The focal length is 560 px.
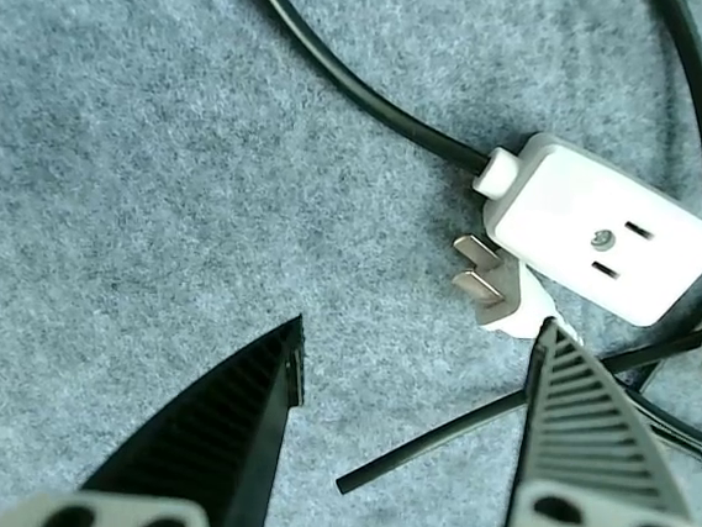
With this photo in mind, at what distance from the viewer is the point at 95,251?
15.9cm

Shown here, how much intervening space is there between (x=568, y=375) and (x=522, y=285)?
0.135 feet

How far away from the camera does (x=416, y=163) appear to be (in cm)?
14.3

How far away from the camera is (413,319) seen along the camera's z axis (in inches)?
6.64

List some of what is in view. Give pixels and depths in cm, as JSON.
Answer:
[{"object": "socket", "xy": [601, 225], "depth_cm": 13.0}, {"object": "carpet", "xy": [127, 146], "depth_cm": 14.3}, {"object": "loose plug", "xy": [490, 286], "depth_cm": 14.2}]

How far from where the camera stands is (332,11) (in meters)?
0.13

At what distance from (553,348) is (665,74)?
7.2 centimetres

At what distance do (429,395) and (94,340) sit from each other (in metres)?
0.11

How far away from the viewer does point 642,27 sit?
0.13m

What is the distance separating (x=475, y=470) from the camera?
20.1 cm

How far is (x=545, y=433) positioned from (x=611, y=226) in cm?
6.1

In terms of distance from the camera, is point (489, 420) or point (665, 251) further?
point (489, 420)

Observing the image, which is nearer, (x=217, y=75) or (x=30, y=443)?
(x=217, y=75)

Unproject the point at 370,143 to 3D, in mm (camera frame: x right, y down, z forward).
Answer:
(5, -30, 141)

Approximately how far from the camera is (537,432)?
0.295 feet

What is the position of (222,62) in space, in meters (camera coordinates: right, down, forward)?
(-0.031, -0.048, 0.132)

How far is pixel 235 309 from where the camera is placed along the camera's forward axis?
0.17 metres

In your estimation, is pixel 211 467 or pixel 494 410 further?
pixel 494 410
